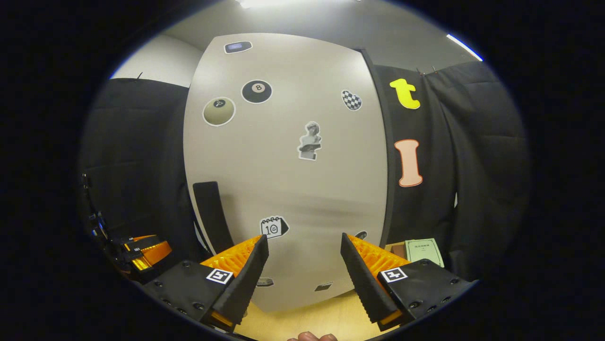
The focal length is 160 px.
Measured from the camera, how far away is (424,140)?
2.295 ft

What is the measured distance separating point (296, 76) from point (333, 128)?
0.14 meters

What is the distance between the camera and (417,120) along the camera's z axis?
0.71 m

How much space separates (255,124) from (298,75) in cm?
14.1

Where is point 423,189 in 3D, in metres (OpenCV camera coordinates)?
(0.740, 0.103, 0.701)

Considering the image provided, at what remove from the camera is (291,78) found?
0.753ft

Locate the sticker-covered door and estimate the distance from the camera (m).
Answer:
[283, 166], 0.249 m

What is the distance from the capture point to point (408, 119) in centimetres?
72.6

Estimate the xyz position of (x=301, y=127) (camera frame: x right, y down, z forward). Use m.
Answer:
(-0.002, -0.091, 0.247)

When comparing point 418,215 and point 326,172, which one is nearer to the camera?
point 326,172

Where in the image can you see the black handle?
[211, 213]

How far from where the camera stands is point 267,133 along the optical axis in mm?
235

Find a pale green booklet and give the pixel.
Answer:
(424, 250)

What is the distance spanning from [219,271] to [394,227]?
3.131ft

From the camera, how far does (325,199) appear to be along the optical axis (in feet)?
0.90

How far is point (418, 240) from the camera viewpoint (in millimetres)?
502

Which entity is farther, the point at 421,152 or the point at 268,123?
the point at 421,152

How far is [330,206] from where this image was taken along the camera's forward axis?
280 millimetres

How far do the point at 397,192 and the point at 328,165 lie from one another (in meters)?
0.70

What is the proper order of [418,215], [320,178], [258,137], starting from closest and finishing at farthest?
[258,137]
[320,178]
[418,215]
